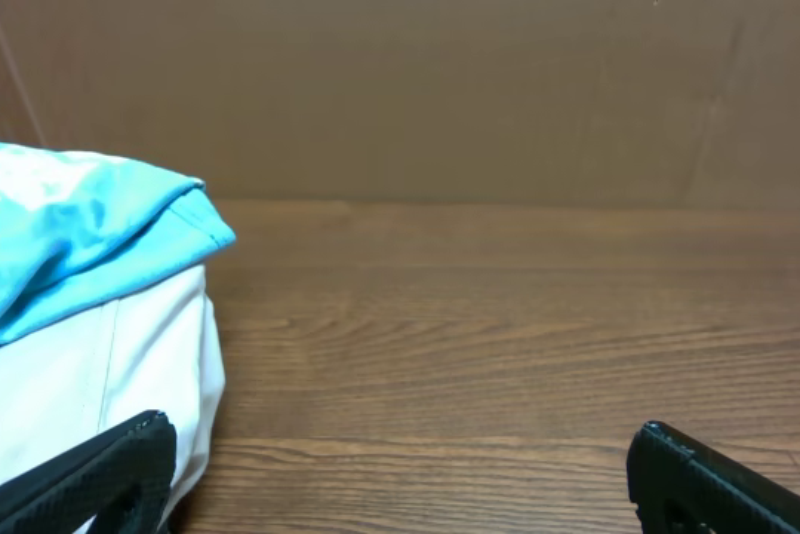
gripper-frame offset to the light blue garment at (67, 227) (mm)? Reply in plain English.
It's 188 millimetres left, 24 millimetres down and 176 millimetres forward.

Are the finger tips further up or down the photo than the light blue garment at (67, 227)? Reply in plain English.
The finger tips are further down in the photo.

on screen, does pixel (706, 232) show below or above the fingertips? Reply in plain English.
In the photo, pixel (706, 232) is above the fingertips.

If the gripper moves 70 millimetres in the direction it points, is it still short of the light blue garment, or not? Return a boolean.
true

